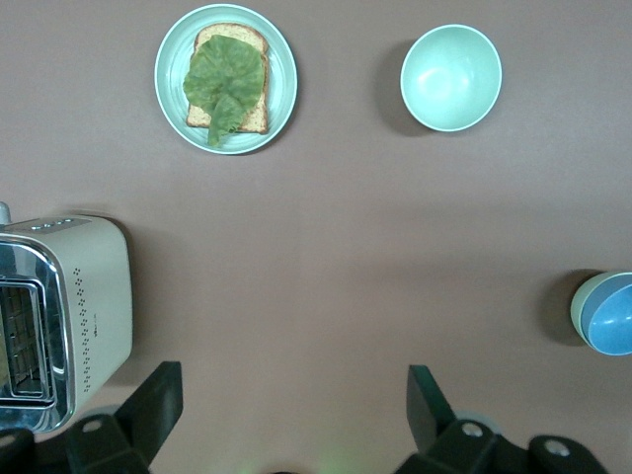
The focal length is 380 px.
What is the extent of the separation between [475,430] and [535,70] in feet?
2.00

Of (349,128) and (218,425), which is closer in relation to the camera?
(349,128)

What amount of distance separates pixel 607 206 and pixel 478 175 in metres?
0.22

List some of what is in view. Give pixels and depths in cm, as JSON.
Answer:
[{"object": "blue bowl", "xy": [611, 318], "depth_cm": 58.9}]

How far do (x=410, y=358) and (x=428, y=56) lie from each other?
0.47 metres

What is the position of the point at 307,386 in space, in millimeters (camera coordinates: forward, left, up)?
(656, 20, -250)

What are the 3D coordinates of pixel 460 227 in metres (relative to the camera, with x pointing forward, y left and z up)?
(0.602, -0.223, 0.022)

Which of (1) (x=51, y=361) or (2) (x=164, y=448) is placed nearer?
(1) (x=51, y=361)

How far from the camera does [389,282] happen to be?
2.031ft

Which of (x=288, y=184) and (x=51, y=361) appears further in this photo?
(x=288, y=184)

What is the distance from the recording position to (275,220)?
0.60 meters

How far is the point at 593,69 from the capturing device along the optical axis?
0.56 metres

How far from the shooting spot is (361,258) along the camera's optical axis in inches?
24.02

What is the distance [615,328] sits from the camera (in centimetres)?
59.4

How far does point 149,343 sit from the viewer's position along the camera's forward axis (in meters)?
0.64

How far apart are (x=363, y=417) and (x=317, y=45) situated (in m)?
0.61

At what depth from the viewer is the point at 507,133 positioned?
573 mm

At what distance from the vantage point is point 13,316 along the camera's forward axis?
0.45m
